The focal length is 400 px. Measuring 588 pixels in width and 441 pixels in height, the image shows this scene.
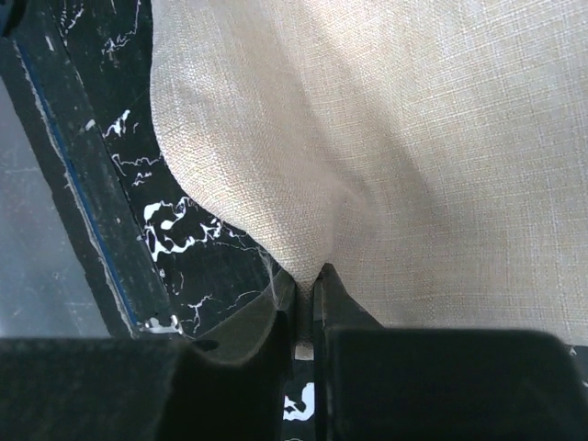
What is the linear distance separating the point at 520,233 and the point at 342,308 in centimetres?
8.2

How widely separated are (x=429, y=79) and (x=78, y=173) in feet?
1.03

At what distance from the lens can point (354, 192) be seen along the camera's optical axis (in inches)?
6.54

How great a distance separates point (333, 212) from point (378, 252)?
2.7 centimetres

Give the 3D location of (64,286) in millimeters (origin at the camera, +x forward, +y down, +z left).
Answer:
(440, 70, 241)

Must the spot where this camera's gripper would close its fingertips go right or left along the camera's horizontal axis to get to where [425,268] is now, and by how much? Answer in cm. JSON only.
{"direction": "right", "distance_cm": 4.9}

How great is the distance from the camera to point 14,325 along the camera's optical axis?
616 millimetres

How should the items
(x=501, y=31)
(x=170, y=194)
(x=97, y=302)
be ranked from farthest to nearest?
1. (x=97, y=302)
2. (x=170, y=194)
3. (x=501, y=31)

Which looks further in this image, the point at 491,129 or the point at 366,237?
the point at 366,237

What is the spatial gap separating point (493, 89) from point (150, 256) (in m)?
0.27

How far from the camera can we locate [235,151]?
153 millimetres

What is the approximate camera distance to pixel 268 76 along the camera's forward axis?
0.16 meters

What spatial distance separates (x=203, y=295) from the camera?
279mm

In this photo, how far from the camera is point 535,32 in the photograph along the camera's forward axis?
11.5cm

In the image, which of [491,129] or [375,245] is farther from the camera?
[375,245]

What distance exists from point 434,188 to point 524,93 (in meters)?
0.04

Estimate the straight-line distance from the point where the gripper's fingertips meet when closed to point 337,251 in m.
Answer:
0.02

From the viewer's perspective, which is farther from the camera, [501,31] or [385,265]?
[385,265]

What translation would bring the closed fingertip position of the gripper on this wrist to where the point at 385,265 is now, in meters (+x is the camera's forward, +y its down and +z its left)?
(0.018, 0.000, -0.034)

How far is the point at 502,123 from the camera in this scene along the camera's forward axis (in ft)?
0.42

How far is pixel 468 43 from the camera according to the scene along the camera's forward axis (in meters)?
0.13

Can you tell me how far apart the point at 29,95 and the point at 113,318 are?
213mm

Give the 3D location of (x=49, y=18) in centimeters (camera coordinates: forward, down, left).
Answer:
(31.9, -15.3, 18.5)

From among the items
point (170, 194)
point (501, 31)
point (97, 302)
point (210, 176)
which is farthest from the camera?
point (97, 302)

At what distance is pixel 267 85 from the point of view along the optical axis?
0.16m

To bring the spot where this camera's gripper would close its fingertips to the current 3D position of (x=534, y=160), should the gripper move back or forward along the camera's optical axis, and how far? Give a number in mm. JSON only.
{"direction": "back", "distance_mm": 24}

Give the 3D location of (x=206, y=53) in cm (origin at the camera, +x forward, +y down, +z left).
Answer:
(15.2, -6.2, 3.2)
